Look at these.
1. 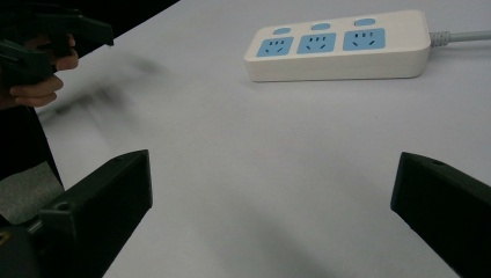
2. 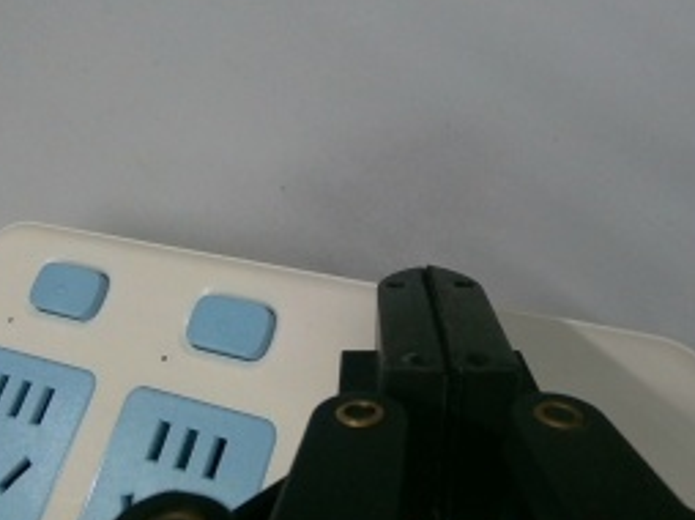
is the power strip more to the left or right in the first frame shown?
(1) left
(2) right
(2)
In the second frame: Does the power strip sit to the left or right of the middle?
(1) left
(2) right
(1)
